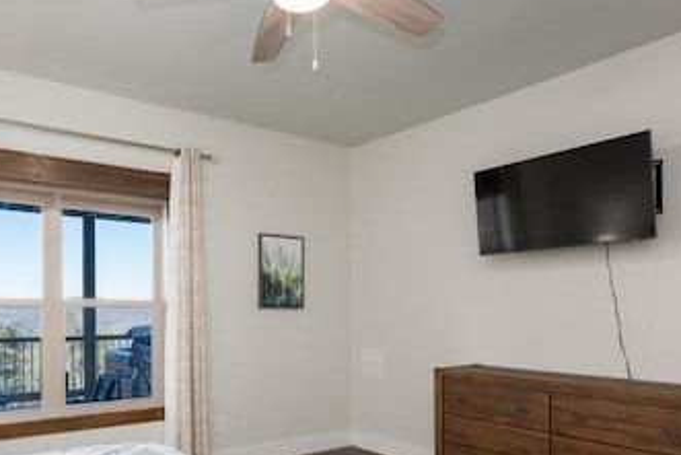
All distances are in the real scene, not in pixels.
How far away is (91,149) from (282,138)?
165 cm

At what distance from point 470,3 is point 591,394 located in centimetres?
205

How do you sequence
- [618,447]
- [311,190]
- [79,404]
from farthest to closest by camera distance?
[311,190] > [79,404] > [618,447]

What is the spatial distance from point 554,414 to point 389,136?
8.61ft

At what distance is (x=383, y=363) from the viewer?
15.5 feet

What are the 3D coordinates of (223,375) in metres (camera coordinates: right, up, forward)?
(-0.92, -1.15, 4.03)

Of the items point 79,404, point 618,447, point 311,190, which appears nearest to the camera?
point 618,447

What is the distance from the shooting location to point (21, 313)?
10.9 feet

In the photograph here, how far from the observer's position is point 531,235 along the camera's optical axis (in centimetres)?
379

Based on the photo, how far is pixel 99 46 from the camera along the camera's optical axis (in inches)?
120

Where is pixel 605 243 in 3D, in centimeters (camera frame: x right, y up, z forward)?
(147, -13, 353)

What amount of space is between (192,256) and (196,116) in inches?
42.9

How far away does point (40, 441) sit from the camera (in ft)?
10.0

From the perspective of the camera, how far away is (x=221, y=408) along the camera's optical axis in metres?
3.97

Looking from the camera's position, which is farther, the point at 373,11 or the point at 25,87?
the point at 25,87

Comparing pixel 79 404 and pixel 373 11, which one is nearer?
pixel 373 11

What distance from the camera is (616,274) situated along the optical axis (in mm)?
3602

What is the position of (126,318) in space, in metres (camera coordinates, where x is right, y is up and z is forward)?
(-1.63, -0.68, 3.86)

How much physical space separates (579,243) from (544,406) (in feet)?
3.22

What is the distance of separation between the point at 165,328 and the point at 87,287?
25.4 inches

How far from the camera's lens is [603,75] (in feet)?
12.5

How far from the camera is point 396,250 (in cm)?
478

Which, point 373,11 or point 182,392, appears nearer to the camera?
point 373,11
